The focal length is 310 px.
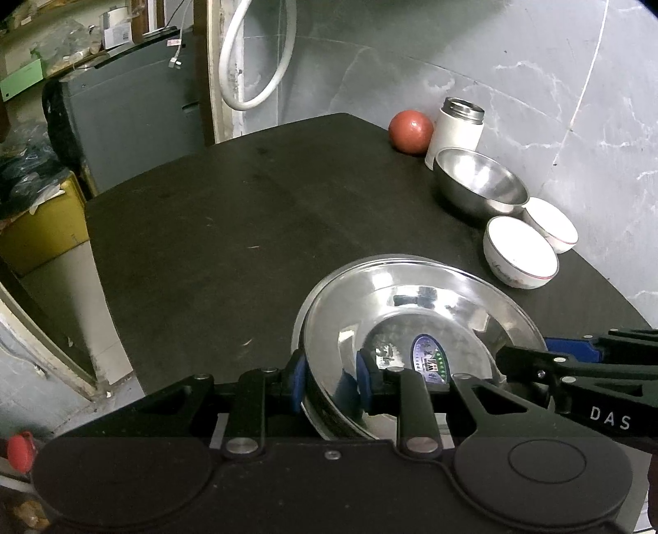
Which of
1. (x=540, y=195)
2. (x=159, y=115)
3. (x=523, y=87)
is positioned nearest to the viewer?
(x=523, y=87)

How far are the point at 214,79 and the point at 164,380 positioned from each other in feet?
2.190

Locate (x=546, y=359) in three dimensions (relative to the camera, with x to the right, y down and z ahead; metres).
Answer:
(0.109, 0.039, 0.127)

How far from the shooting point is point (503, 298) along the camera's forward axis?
0.629ft

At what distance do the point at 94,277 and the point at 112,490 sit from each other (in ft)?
4.851

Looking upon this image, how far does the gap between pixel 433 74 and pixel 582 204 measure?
0.938ft

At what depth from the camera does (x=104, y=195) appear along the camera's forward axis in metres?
0.307

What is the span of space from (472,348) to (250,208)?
0.247 meters

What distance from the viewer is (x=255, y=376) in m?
0.096

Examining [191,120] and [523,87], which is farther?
[191,120]

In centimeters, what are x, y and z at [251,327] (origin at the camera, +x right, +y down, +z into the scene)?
(-6.0, 3.2, 22.0)

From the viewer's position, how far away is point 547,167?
0.319m

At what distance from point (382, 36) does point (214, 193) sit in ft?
1.236

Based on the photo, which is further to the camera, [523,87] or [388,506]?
[523,87]

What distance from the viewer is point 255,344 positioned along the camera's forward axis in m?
0.212

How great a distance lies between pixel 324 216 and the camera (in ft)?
1.014

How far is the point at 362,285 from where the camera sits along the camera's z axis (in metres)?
0.199

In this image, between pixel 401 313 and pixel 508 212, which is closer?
pixel 401 313

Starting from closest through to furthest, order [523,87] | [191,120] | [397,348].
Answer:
[397,348] < [523,87] < [191,120]

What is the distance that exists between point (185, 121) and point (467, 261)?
3.246 ft

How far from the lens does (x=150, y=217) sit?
28.7cm

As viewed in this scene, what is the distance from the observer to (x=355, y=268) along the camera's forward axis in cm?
20.4

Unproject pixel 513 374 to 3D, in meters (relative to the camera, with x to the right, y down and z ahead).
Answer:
(0.102, 0.051, 0.147)
